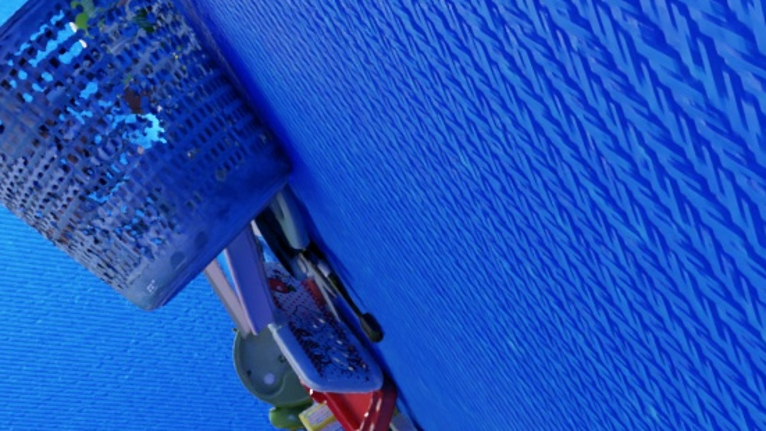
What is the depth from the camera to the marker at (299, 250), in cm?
116.4
